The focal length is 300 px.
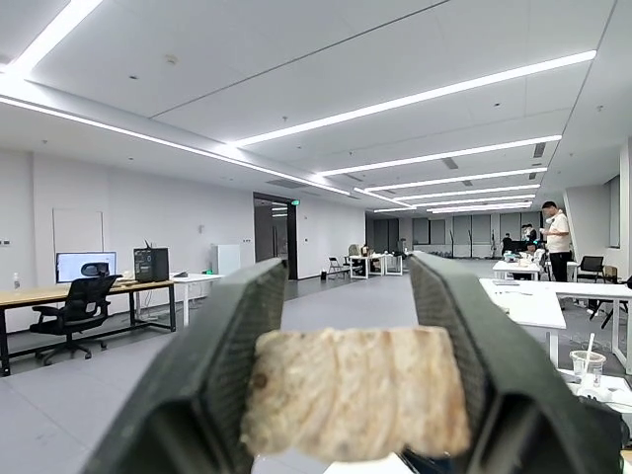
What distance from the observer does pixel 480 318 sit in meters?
0.062

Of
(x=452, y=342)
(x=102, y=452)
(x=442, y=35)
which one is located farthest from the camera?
(x=442, y=35)

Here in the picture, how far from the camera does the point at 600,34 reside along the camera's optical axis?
77.49 inches

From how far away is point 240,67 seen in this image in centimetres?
236.8

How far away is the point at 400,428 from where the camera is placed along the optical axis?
63 millimetres

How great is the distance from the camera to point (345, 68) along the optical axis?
7.831 feet

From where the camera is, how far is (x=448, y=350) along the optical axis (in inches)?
2.59

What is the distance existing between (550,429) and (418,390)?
0.024 m

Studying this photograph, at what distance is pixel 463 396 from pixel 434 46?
2.663 m

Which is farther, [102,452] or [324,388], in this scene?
[324,388]

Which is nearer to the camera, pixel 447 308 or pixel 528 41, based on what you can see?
pixel 447 308

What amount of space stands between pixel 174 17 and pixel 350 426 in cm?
259.8

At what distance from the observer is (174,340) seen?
0.060 m

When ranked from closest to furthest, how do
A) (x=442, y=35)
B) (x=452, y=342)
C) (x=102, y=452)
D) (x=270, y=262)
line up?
(x=102, y=452)
(x=452, y=342)
(x=270, y=262)
(x=442, y=35)

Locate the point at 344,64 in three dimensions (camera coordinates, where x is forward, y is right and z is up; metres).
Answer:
(2.346, 0.075, 1.466)

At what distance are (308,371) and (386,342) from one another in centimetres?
1.9

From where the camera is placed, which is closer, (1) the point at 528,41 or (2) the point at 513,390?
(2) the point at 513,390

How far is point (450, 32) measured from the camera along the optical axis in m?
2.017

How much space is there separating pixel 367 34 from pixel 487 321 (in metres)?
2.486

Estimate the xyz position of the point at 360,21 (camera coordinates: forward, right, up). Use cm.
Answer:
(193.6, 16.9, 149.1)

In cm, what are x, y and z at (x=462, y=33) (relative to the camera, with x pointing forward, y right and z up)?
(202.7, 86.5, 148.5)

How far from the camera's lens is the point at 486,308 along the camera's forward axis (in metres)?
0.064
